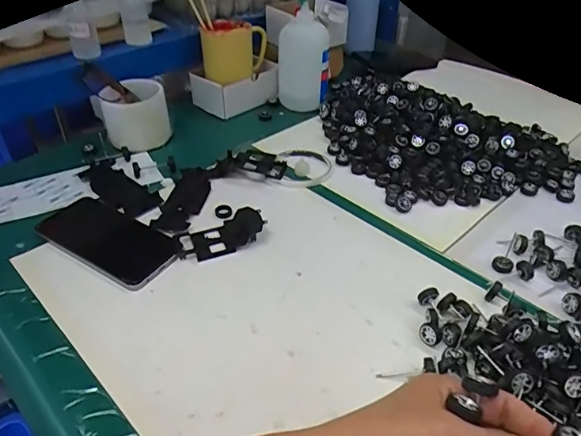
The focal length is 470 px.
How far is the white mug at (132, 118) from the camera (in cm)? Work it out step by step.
Opposite edges: (94, 111), (168, 111)
Actual size ≈ 10.7 cm
Size in pixels = 168 - 94 = 74 px
Distance = focal length · actual size / size in pixels = 470 · 10.7 / 74 = 68.0 cm
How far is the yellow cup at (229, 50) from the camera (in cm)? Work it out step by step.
Opposite edges: (201, 45), (266, 45)
Actual size ≈ 10.5 cm
Size in pixels = 266 - 201 = 65 px
Distance = focal length · actual size / size in pixels = 470 · 10.5 / 65 = 75.9 cm
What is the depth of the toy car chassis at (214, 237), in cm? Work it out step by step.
Opposite edges: (179, 257), (265, 220)
Actual size ≈ 10.3 cm
Size in pixels = √((265 - 179)² + (257 - 220)²) = 94 px
Distance = focal length · actual size / size in pixels = 470 · 10.3 / 94 = 51.5 cm
